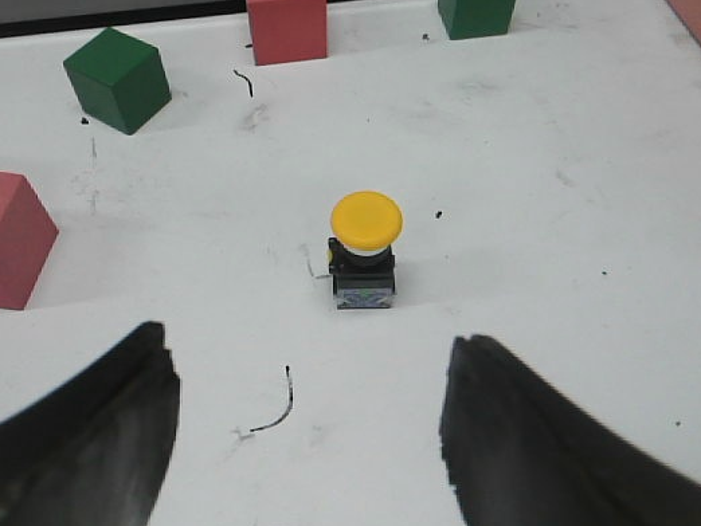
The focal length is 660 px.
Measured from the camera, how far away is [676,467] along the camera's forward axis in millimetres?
356

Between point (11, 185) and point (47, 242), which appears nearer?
point (11, 185)

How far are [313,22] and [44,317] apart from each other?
28.3cm

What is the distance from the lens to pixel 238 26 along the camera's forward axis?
54.5 centimetres

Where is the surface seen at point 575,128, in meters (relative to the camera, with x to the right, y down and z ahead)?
(0.163, -0.099, 0.484)

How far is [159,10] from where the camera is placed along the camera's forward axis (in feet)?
1.806

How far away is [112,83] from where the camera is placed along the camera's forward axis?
435 mm

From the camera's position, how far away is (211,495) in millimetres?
341

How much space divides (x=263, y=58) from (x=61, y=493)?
47.7cm

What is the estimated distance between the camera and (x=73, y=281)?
408 mm

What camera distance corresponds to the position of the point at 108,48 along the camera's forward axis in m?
0.454

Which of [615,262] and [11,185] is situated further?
[615,262]

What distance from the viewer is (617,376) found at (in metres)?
0.381

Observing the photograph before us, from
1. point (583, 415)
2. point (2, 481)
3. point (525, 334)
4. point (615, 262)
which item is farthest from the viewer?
point (615, 262)

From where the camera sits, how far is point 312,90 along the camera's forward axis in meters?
0.504

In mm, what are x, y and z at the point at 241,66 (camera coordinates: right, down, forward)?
(-88, -158, 519)

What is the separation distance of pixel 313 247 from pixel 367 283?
0.063 metres

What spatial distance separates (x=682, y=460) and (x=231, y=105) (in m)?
0.370

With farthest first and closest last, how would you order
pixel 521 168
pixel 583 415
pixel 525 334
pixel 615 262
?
pixel 521 168 > pixel 615 262 > pixel 525 334 > pixel 583 415

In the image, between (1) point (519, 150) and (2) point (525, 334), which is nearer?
(2) point (525, 334)

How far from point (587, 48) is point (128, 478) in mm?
528

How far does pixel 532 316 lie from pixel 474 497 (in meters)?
0.309

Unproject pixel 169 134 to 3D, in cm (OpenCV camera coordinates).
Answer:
(-13.3, -9.5, 47.7)
